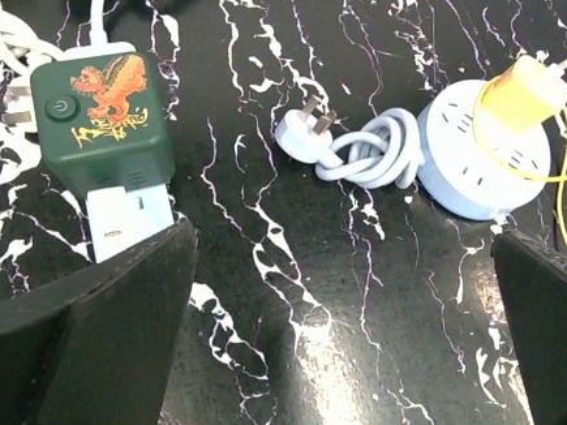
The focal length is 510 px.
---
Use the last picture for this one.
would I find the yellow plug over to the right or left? right
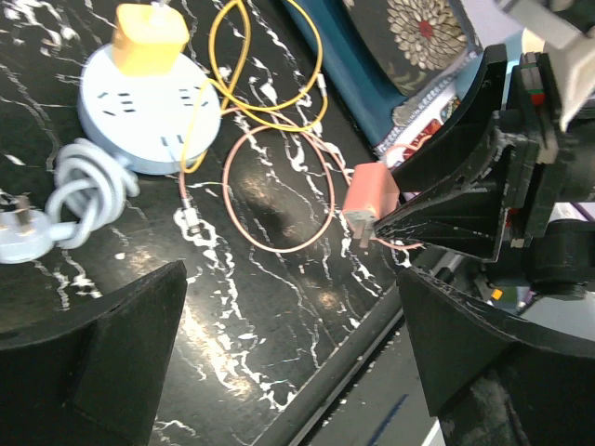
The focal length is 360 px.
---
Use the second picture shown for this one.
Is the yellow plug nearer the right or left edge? left
